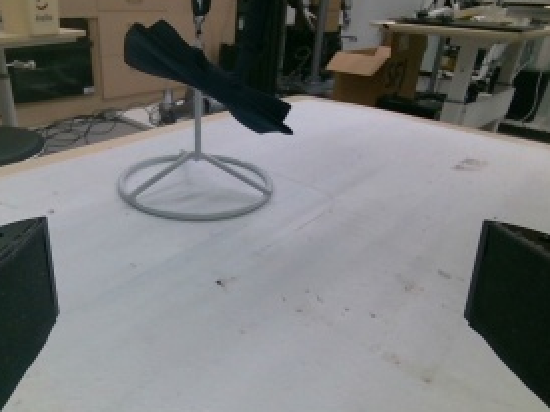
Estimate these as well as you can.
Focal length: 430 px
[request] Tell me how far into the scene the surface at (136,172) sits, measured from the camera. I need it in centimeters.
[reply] 39.9
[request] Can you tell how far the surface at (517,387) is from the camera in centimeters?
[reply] 21.6
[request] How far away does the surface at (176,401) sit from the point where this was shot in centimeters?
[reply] 18.2
